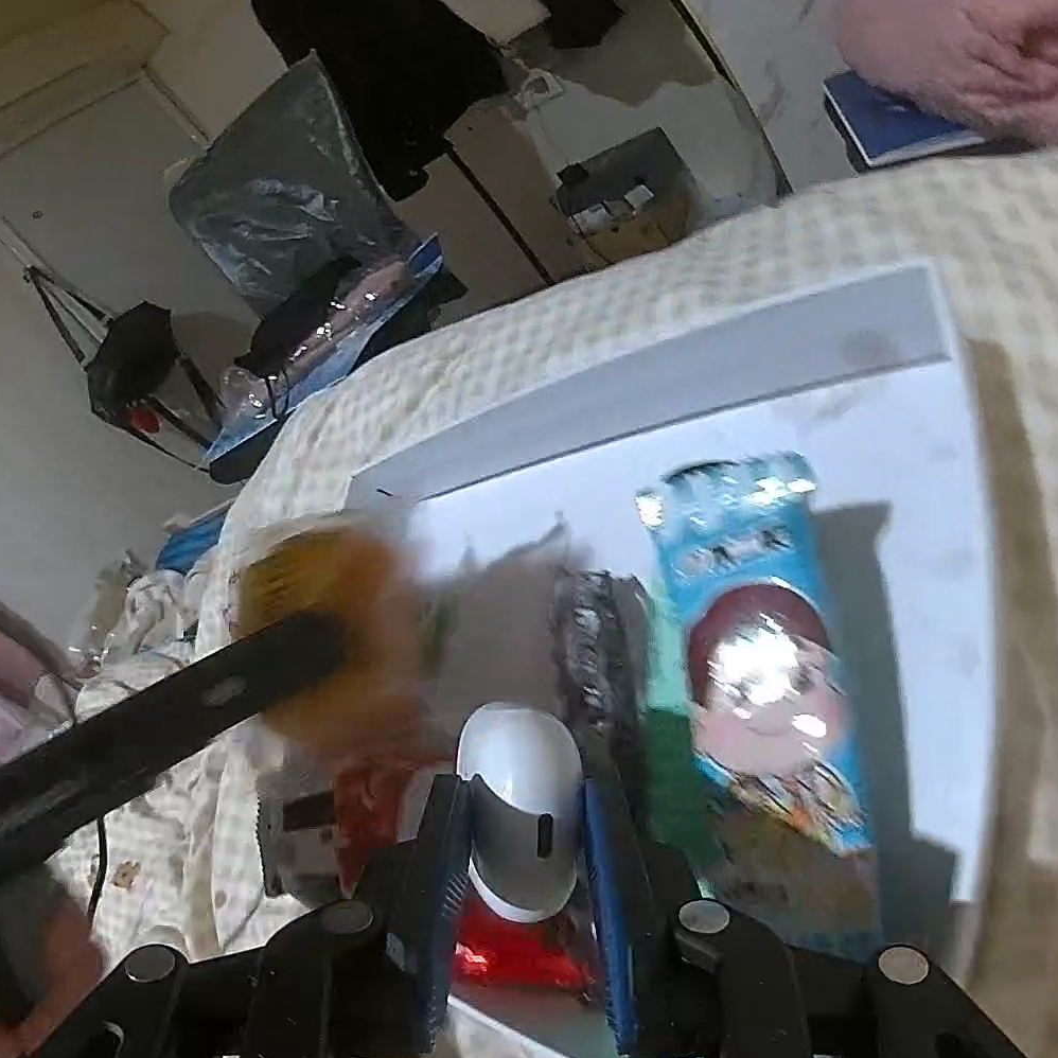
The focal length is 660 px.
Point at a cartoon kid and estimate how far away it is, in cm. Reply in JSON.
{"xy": [765, 683], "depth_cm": 12.2}
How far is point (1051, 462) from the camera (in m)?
0.137
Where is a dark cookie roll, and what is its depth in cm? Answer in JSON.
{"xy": [601, 640], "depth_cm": 17.8}
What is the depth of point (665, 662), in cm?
15.7
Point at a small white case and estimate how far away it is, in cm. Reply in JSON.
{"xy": [522, 811], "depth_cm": 11.4}
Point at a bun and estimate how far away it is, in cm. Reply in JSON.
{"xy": [376, 600], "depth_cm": 18.5}
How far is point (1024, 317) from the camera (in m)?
0.144
